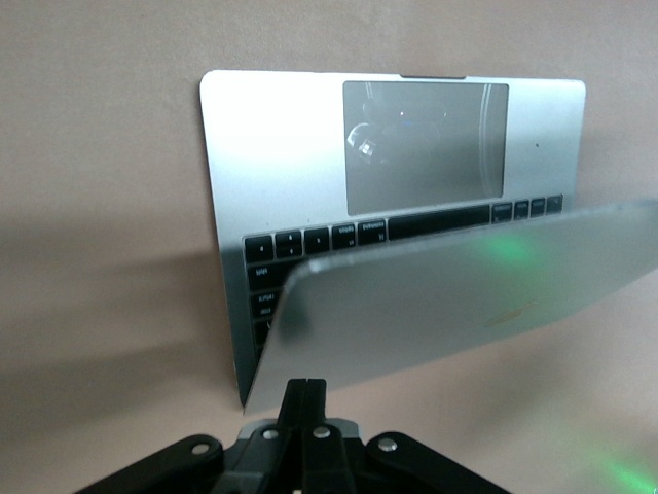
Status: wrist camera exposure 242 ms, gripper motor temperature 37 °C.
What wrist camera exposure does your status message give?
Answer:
The wrist camera exposure is 242 ms.
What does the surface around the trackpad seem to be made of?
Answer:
It seems to be made of smooth, silvery metal.
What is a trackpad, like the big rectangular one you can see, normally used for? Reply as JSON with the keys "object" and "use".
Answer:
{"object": "trackpad", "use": "moving the pointer and clicking on a computer"}
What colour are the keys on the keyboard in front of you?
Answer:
Black
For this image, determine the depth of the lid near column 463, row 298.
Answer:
26.4 centimetres
